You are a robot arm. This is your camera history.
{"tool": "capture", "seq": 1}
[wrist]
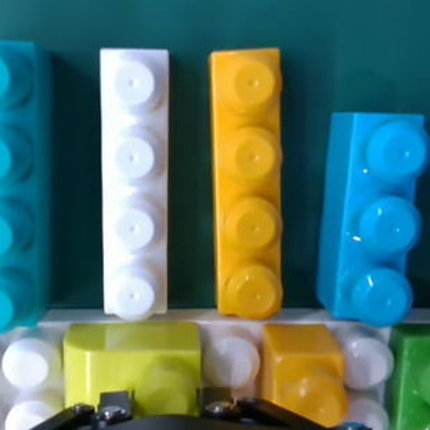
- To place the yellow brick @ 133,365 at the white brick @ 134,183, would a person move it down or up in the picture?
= up
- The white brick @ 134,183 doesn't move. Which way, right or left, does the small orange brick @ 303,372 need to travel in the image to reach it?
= left
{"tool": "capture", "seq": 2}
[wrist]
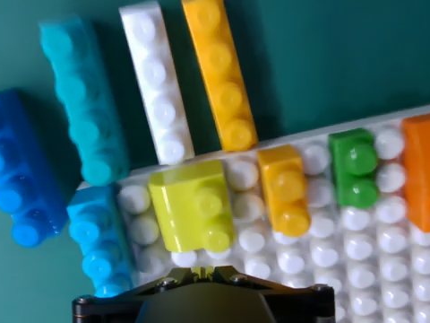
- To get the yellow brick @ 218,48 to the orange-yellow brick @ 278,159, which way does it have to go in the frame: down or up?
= down
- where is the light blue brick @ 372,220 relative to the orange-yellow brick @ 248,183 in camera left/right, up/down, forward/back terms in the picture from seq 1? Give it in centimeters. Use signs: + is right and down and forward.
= [5, 2, -2]
